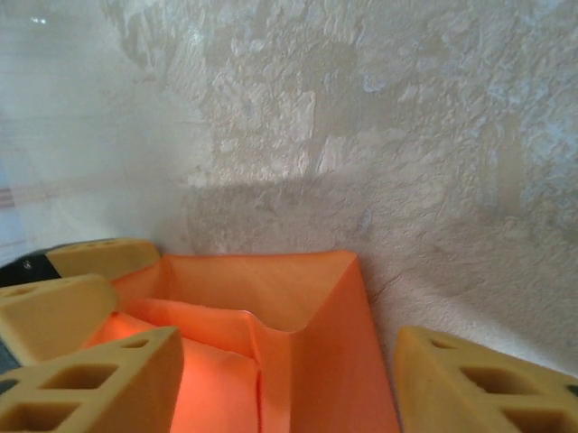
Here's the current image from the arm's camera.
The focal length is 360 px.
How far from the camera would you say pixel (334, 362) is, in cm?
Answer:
10.0 cm.
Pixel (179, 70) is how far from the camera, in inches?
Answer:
6.4 in.
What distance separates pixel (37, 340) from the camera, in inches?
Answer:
4.9 in.
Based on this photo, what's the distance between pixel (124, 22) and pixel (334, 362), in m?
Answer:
0.194 m.
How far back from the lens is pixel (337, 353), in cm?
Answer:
10.1 cm.
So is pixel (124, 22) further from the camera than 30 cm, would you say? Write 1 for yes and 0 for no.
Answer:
0
